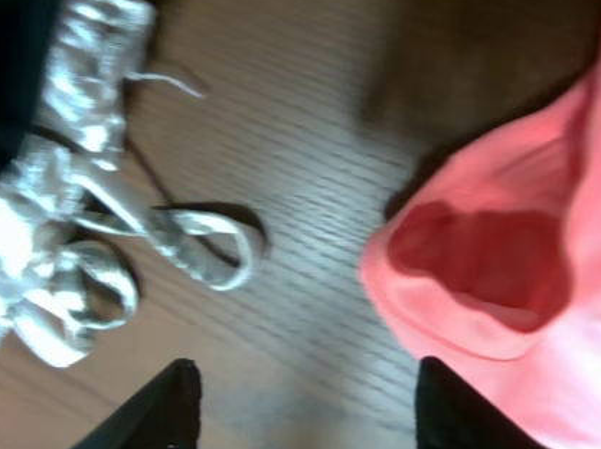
Where is the pink fabric at [558, 268] left-right relative to the gripper fingers, and how far? (in millimetres)
=> Right 85 mm
Distance of the pink fabric at [558, 268] from the lens? (in millimetres)
=> About 151 mm
